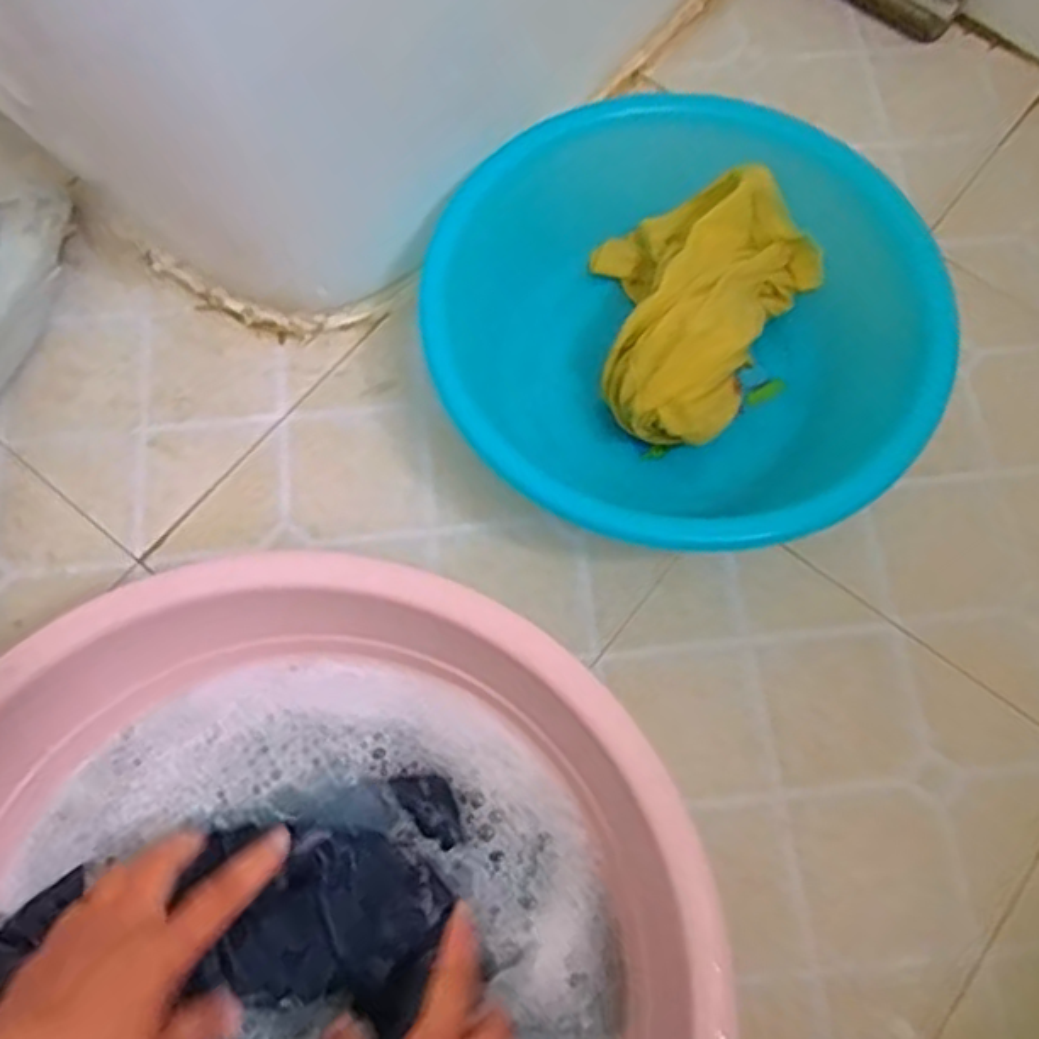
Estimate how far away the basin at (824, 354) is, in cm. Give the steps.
Edge pixels: (416, 317), (958, 317)
True size: about 39.6 cm
Apparent size = 958 - 416 = 542 px
Focal length: about 960 px
Depth = focal length * true size / apparent size = 960 * 39.6 / 542 = 70.1 cm
